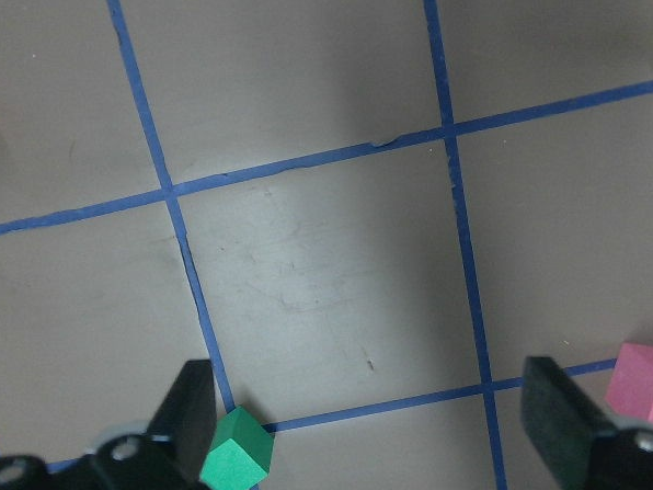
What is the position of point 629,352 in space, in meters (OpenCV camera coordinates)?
(0.269, 0.095, 0.452)

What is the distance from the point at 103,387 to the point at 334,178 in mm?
293

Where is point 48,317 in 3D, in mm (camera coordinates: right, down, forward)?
(-252, 66, 466)

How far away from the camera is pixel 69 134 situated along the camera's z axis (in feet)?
1.394

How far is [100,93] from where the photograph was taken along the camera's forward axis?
1.367 ft

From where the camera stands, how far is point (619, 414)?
452mm

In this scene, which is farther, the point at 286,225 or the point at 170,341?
the point at 170,341

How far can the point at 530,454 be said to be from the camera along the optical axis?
49.5 centimetres

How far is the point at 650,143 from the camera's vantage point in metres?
0.419

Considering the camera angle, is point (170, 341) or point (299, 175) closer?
point (299, 175)

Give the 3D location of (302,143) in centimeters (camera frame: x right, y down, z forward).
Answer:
(-1.9, -8.4, 42.4)

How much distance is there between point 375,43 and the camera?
40.3 centimetres

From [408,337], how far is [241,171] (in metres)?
0.209

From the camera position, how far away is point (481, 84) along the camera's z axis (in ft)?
1.345

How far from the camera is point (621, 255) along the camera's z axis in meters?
0.443

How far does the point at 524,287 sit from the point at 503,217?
0.222ft

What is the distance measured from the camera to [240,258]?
1.475ft

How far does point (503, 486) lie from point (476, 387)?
114mm

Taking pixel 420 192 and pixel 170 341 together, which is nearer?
pixel 420 192

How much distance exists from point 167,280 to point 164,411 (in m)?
0.357

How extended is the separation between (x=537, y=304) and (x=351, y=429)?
0.209 meters
